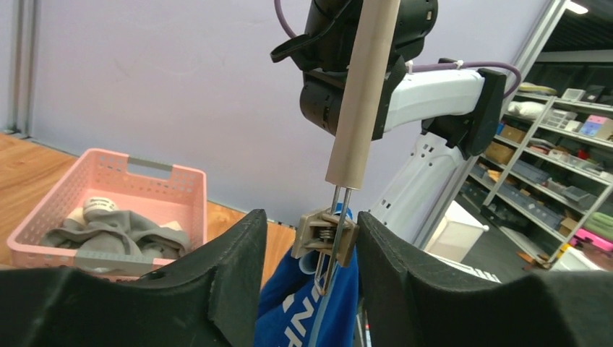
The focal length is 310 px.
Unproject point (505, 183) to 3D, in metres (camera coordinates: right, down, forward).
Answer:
(2.886, 0.098, 4.615)

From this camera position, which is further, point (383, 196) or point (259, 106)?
point (259, 106)

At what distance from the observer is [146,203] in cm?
61.2

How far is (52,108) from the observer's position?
72.6cm

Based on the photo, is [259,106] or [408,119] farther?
[259,106]

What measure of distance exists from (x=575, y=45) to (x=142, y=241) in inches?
225.41

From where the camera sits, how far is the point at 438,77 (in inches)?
14.14

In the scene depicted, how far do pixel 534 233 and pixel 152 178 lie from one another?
494.4 cm

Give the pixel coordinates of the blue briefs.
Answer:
(285, 303)

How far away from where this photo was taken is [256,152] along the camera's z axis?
30.43 inches

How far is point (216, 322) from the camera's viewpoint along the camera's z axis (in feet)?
0.236

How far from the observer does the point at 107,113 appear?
0.732m

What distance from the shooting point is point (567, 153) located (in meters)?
3.832

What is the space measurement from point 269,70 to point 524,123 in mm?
5080

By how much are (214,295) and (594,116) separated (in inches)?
196.54

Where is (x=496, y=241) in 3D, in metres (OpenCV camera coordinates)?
(2.333, 0.825, 3.921)

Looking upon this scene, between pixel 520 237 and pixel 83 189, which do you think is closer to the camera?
pixel 83 189

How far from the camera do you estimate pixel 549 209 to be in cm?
391.1

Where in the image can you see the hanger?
(361, 94)
